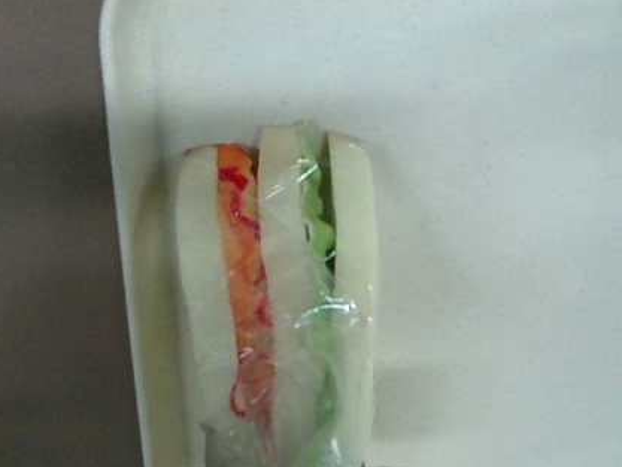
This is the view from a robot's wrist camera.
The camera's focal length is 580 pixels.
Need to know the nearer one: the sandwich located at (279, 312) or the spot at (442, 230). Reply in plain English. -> Comparing the sandwich located at (279, 312) with the spot at (442, 230), the nearer to the camera is the sandwich located at (279, 312).
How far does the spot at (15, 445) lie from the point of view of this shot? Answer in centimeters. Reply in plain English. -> The spot at (15, 445) has a depth from the camera of 21.4 cm.
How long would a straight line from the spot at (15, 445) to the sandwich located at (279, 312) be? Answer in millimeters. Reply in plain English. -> The Euclidean distance from the spot at (15, 445) to the sandwich located at (279, 312) measures 132 mm.
